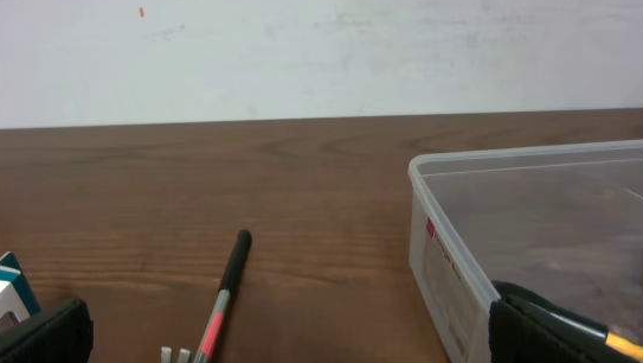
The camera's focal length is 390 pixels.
In camera coordinates, the spot at pixel (564, 269) has a depth of 34.5cm.
From where the picture was taken, the spot at pixel (27, 10) is about 49.7cm away.
Weighing the spot at pixel (2, 174) against the spot at pixel (455, 236) for camera distance, the nearer is the spot at pixel (455, 236).
Looking through the camera, the spot at pixel (132, 30) is about 51.8cm away.
Along the camera's viewing axis, the spot at pixel (56, 348) is 7.0cm out.
The spot at pixel (124, 244) sits 36.6cm from the camera.
